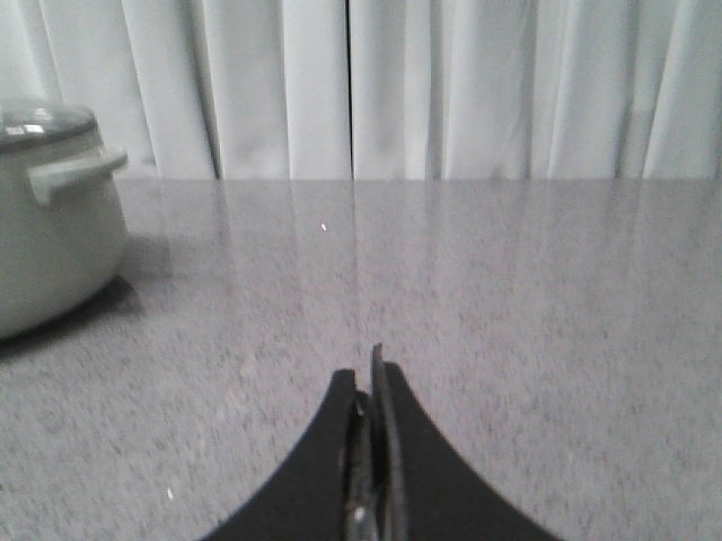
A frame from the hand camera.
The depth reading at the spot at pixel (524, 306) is 42.1 cm.
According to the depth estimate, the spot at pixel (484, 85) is 70.9 cm from the camera.
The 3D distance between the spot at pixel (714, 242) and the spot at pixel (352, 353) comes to 38.3 cm.
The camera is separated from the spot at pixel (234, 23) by 71.3 cm.
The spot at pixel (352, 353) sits 36.7 cm from the camera.
